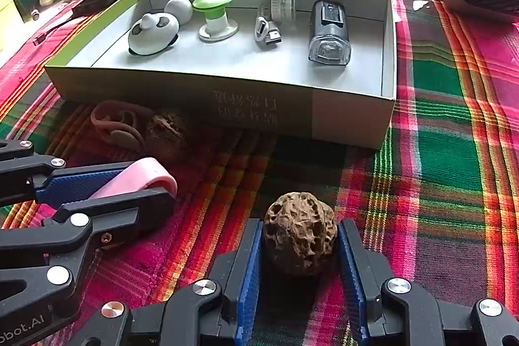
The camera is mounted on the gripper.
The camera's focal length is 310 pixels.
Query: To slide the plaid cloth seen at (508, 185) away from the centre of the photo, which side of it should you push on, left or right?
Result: left
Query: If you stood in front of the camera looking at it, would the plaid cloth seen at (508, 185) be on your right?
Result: no
